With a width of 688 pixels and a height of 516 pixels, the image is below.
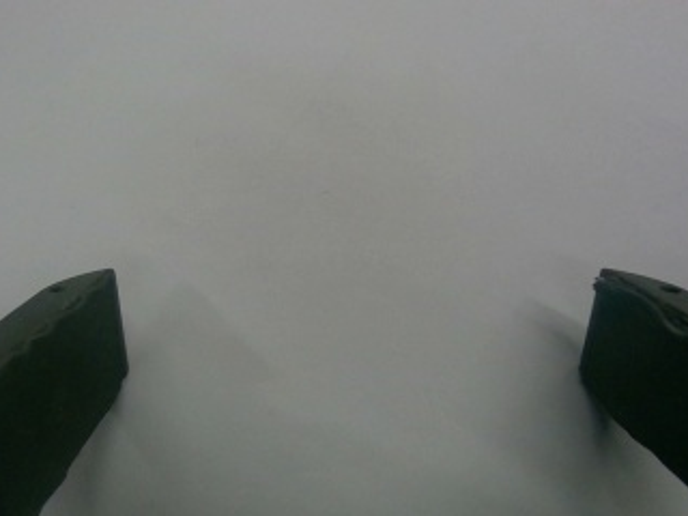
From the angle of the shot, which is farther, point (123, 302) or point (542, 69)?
point (542, 69)

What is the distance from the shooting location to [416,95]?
11.9cm

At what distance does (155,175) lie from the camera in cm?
11.2

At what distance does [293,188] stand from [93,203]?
4.8 centimetres

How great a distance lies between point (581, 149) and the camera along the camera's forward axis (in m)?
0.122

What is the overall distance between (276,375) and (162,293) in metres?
0.027

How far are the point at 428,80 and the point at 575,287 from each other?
6.2cm

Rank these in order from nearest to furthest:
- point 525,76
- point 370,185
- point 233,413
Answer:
1. point 233,413
2. point 370,185
3. point 525,76

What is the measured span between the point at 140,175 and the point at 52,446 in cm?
7.0

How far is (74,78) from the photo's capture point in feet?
0.409

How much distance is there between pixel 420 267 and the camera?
0.310 ft

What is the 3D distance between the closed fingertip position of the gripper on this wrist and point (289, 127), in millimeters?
43

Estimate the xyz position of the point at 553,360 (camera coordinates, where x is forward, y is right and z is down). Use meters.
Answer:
(0.096, 0.042, 0.020)

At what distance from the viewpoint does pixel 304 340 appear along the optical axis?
3.73 inches

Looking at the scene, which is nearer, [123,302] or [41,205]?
[123,302]

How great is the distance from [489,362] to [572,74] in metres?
0.092

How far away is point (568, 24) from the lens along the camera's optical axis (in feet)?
0.474

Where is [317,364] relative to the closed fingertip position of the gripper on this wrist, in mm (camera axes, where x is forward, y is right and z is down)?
(-21, -6, 15)

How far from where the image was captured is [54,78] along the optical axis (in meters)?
0.124

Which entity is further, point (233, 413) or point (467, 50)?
point (467, 50)

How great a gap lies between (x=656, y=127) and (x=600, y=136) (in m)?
0.016

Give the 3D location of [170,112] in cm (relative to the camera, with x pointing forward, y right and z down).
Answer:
(12.0, -4.6, -3.8)

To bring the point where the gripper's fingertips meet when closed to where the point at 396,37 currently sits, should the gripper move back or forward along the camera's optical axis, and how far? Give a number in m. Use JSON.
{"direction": "forward", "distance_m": 0.024}

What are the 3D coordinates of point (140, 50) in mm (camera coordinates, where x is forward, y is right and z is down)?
(130, -59, -60)

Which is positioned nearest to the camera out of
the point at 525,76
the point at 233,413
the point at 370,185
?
the point at 233,413

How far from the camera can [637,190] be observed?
0.119 metres

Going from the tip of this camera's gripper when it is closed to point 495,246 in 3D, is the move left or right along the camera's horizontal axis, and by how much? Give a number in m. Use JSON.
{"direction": "right", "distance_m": 0.030}
